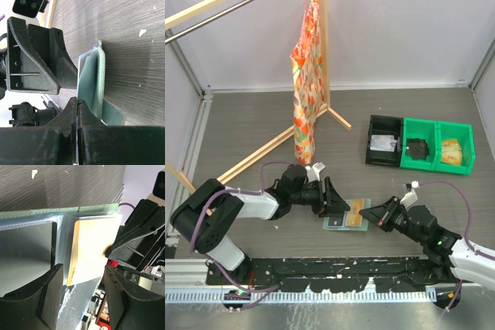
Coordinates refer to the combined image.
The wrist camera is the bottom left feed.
How big is the sideways gap from the hand to the partly drawn gold card seen at <91, 251>, and which way?
0.9 cm right
gap between jaw tips and the silver card seen at <19, 258>?
6.2 cm
how much further forward from the fingertips to the partly drawn gold card seen at <91, 251>
2.1 cm
